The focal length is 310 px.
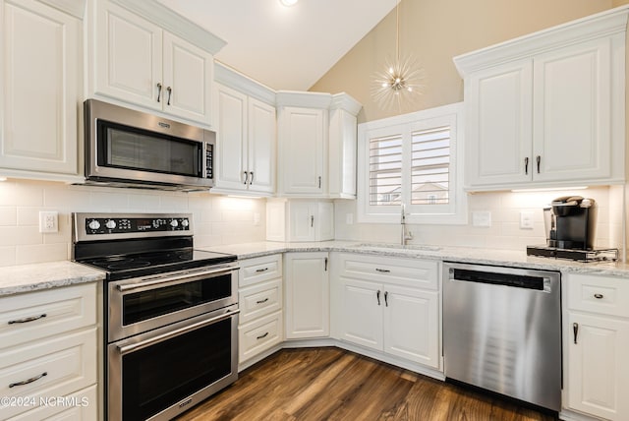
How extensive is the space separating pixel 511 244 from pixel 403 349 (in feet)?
4.06

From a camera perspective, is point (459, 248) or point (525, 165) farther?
point (459, 248)

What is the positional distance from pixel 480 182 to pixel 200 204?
7.54ft

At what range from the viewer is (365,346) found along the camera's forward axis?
8.71 feet

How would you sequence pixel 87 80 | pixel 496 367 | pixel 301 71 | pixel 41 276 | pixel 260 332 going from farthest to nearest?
pixel 301 71 > pixel 260 332 > pixel 496 367 > pixel 87 80 > pixel 41 276

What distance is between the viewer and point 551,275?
6.14ft

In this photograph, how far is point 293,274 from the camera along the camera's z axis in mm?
2773

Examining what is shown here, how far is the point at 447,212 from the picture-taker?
2.85 meters

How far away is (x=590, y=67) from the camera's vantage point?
2.03m

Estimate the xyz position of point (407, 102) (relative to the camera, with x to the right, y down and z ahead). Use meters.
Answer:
(0.93, -1.08, 3.09)

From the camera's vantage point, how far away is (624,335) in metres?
1.69

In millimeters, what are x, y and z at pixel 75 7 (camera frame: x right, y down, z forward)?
(-1318, -1117, 1700)

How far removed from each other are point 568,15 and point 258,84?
252 centimetres

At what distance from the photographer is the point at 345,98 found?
3.10 metres

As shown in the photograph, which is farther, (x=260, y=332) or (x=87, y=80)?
(x=260, y=332)

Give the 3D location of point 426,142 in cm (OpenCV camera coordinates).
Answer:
(107, -65, 296)

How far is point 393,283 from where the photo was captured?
98.0 inches

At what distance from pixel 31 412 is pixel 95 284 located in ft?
1.85

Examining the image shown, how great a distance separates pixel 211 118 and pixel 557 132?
96.9 inches

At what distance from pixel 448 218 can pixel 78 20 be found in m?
3.00

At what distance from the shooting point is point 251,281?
243 cm

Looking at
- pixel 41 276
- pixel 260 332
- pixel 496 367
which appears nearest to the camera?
pixel 41 276

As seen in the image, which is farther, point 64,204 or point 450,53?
point 450,53
